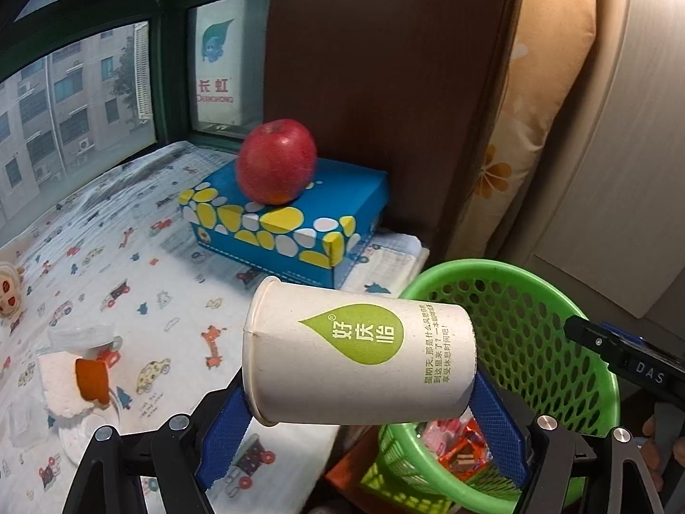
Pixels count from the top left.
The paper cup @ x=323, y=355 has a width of 2.0in.
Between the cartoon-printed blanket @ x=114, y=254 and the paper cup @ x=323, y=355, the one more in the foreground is the paper cup.
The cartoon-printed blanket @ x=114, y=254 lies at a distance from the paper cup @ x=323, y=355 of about 17.8in.
